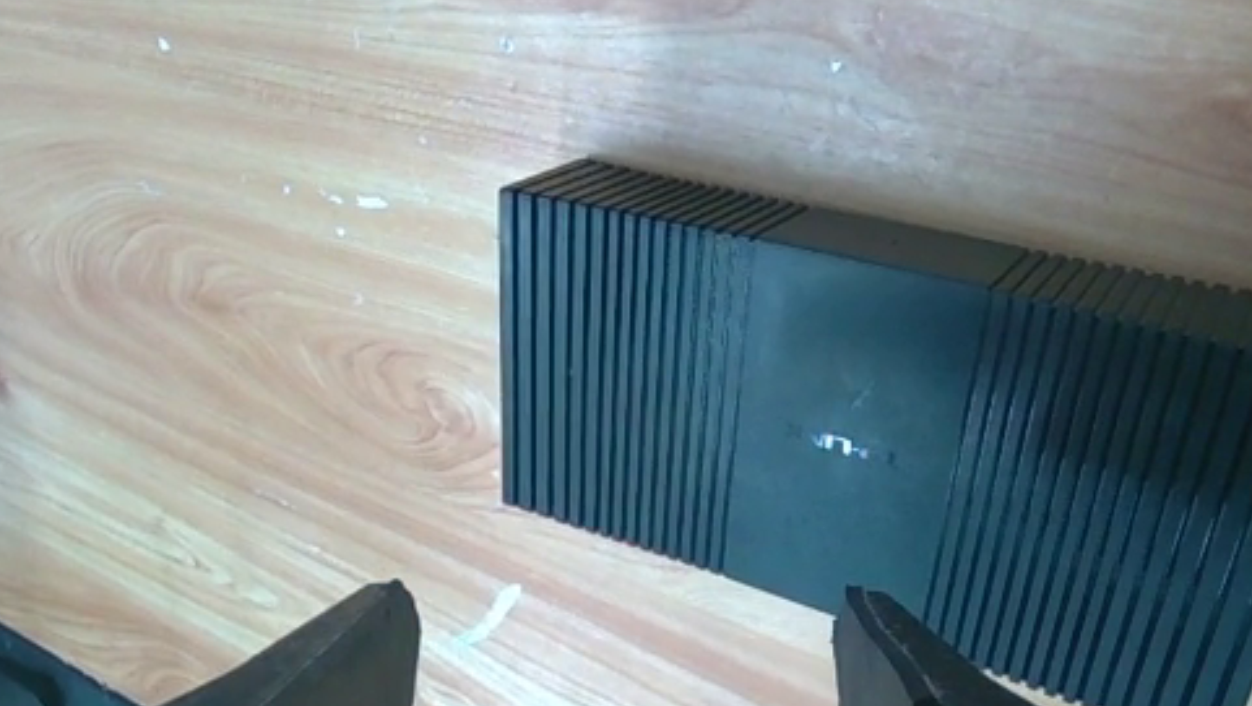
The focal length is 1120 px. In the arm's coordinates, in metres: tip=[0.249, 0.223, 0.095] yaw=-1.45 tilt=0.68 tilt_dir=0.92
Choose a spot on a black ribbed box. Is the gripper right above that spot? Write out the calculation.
Black ribbed box: pixel (917, 446)
Where the gripper would land: (783, 467)
Gap right in the image: about 0.022 m
Gap up in the image: about 0.008 m
Image right, in the arm's axes = (cos(yaw), sin(yaw)) = (cos(-1.45), sin(-1.45)) = (0.121, -0.993)
Image up, in the arm's axes = (-sin(yaw), cos(yaw)) = (0.993, 0.121)
Move = gap right * image right + gap up * image up = 0.022 * (0.121, -0.993) + 0.008 * (0.993, 0.121) = (0.011, -0.021) m
New position = tip + move = (0.249, 0.223) + (0.011, -0.021) = (0.260, 0.202) m
Distance to move = sqrt(0.011^2 + (-0.021)^2) = 0.024 m
Lined up (within 0.02 m)? 0.024 >= 0.02, so no
